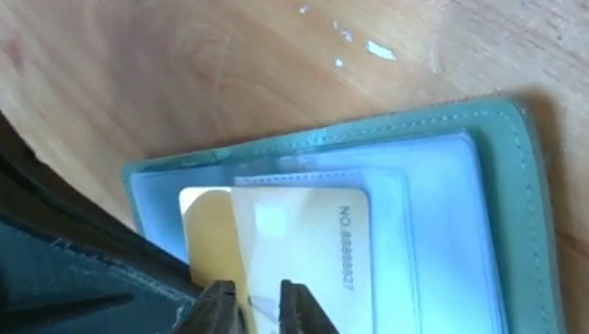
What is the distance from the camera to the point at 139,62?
0.236 meters

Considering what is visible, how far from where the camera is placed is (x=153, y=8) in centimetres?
22.3

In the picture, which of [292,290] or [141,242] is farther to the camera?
[141,242]

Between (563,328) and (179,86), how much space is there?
0.140 meters

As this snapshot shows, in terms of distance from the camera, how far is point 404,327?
0.172 metres

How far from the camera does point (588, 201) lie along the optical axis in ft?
0.467

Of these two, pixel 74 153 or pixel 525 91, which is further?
pixel 74 153

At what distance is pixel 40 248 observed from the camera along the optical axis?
6.90 inches

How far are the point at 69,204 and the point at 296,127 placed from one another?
69 millimetres

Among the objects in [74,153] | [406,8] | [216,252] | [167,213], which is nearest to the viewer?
[406,8]

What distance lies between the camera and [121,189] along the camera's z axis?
0.864 ft

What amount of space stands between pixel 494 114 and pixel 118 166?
0.527 feet

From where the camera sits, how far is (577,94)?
0.140m

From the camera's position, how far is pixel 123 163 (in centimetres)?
25.8

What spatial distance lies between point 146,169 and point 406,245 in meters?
0.113

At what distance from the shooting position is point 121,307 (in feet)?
0.604

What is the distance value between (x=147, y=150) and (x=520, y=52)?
14.5 centimetres

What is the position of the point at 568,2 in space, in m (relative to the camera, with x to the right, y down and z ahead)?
(0.054, -0.032, 0.137)

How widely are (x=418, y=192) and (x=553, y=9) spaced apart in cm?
4.9

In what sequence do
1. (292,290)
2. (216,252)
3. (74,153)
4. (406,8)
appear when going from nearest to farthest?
(292,290)
(406,8)
(216,252)
(74,153)

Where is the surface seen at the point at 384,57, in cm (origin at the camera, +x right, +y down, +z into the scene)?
(2.2, -2.7, 16.8)

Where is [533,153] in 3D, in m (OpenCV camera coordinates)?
(0.050, -0.002, 0.142)

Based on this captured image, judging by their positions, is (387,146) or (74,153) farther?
(74,153)
